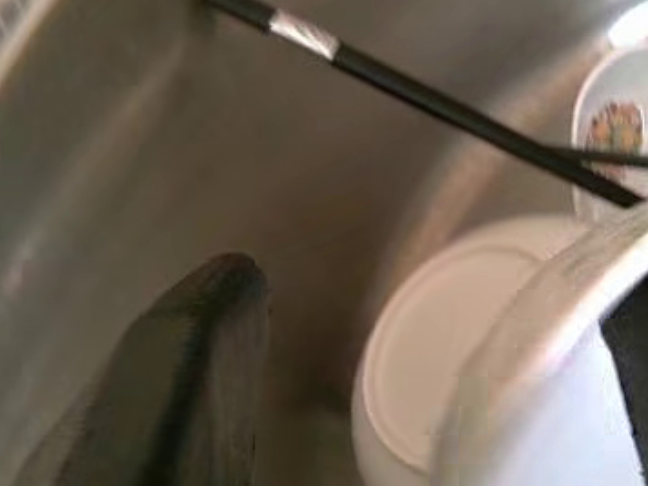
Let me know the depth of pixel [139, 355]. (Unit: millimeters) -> Around 74 millimeters
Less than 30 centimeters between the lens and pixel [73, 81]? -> Yes
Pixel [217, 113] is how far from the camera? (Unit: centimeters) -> Around 21.6 centimeters
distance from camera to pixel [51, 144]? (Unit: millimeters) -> Around 187 millimeters
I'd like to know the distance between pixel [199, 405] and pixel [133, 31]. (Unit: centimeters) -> Around 15.5 centimeters
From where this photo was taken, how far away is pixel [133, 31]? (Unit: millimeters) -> Around 200 millimeters
